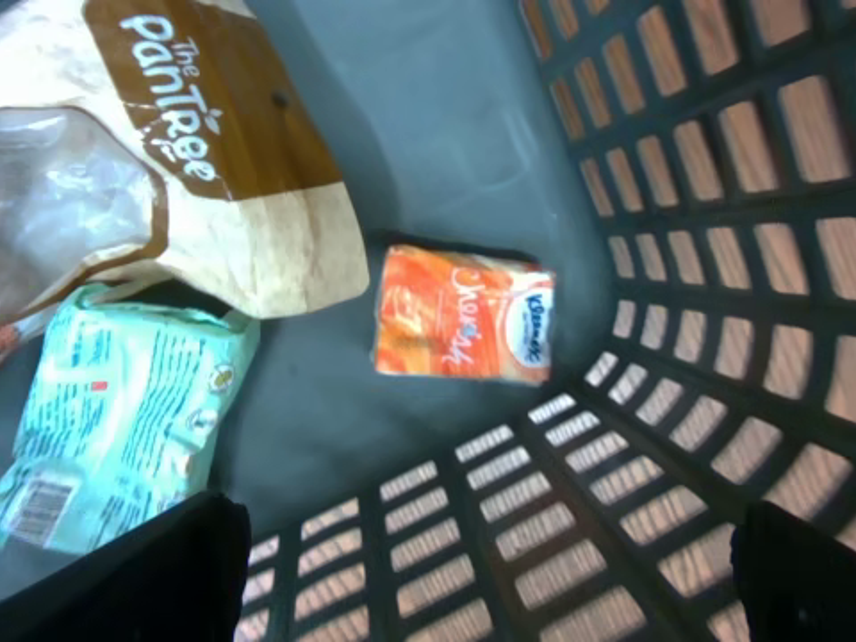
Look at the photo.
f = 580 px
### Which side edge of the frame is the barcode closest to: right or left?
left

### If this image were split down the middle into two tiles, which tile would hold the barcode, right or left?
left

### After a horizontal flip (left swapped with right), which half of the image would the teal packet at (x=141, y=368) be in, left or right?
right

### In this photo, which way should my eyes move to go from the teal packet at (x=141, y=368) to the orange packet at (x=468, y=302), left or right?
right

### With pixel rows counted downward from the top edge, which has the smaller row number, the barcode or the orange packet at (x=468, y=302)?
the orange packet

